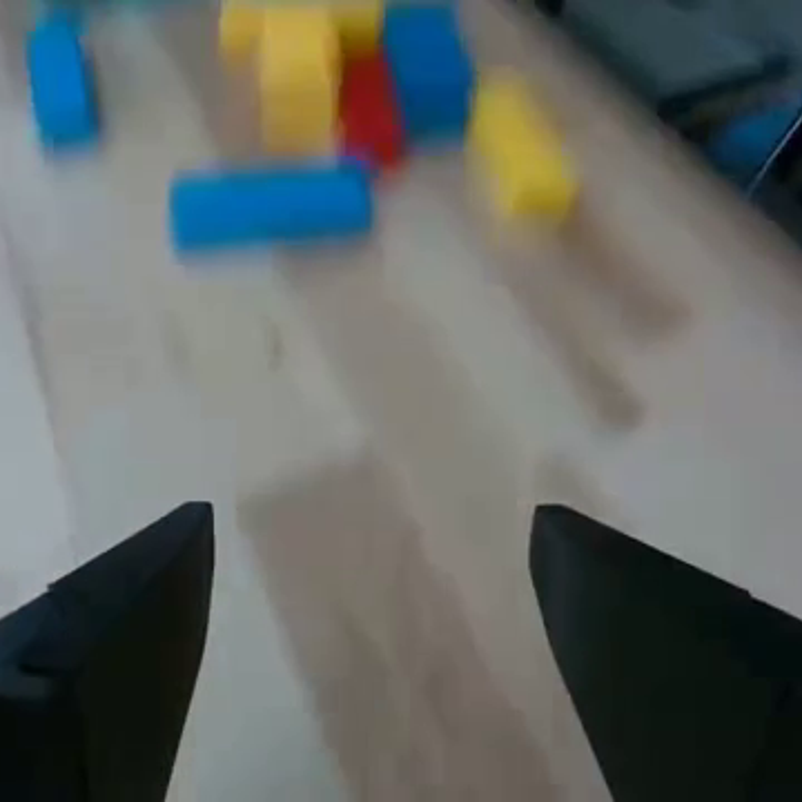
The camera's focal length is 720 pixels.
the blue block measured width: 2.8 cm
the blue block max extent: 7.5 cm
camera depth of the blue block: 26.7 cm
